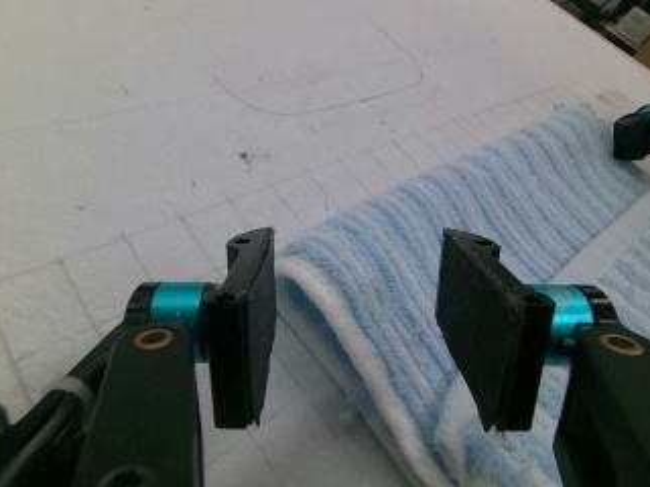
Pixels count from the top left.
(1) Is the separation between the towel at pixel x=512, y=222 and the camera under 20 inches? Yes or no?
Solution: yes
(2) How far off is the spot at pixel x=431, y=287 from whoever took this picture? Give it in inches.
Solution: It's roughly 6.6 inches from the lens.
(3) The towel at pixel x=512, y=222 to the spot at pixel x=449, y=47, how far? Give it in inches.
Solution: Roughly 6.8 inches.
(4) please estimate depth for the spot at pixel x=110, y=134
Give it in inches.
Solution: I'd say 6.4 inches.
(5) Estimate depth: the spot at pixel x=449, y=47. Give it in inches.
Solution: 12.8 inches from the camera.
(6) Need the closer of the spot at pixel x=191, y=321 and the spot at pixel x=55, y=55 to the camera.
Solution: The spot at pixel x=191, y=321, by the look of it.
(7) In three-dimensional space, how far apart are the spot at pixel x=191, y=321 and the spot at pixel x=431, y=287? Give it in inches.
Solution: Estimated: 4.4 inches.
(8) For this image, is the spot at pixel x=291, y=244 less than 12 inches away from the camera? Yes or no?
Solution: yes
